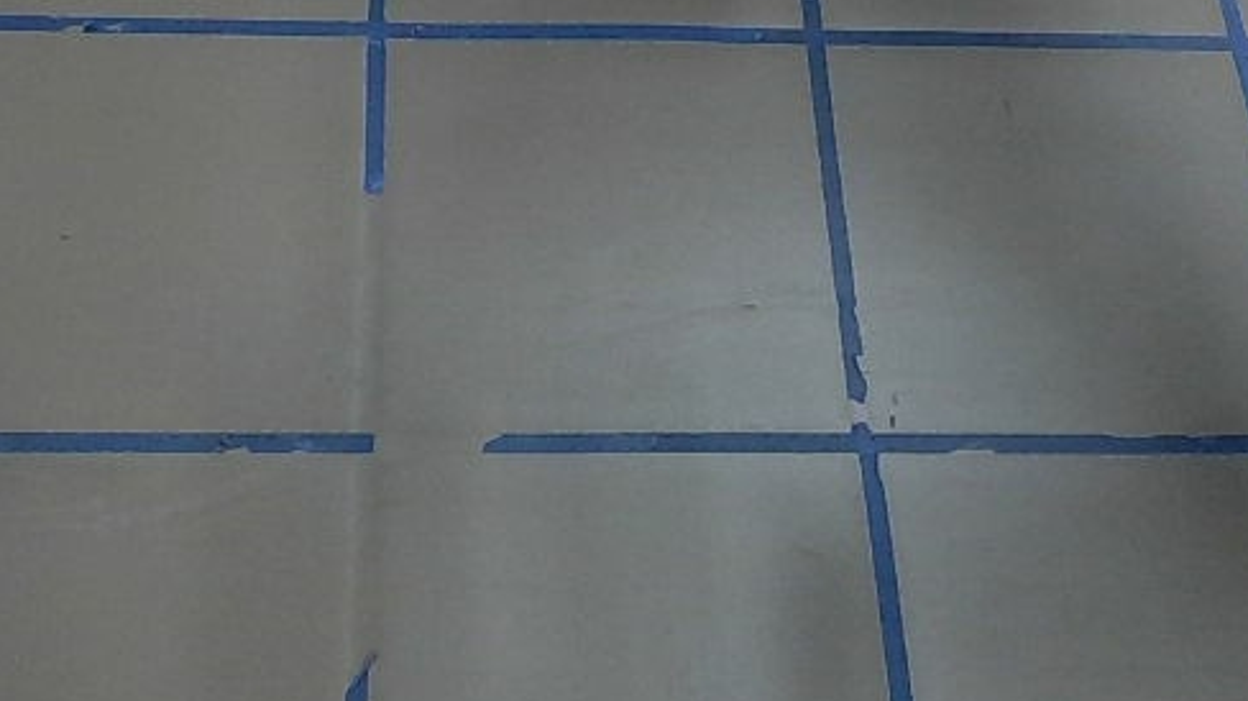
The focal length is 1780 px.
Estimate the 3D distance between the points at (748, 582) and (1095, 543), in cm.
16.7
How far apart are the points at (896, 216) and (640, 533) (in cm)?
22.5
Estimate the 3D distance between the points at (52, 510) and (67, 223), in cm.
15.2
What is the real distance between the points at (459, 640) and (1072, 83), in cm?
45.4
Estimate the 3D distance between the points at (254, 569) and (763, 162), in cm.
33.7
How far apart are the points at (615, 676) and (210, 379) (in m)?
0.238
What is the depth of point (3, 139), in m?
0.928
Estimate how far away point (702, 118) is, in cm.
94.8
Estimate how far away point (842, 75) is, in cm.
97.3
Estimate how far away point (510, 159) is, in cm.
93.2
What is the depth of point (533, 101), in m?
0.948
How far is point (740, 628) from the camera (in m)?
0.817
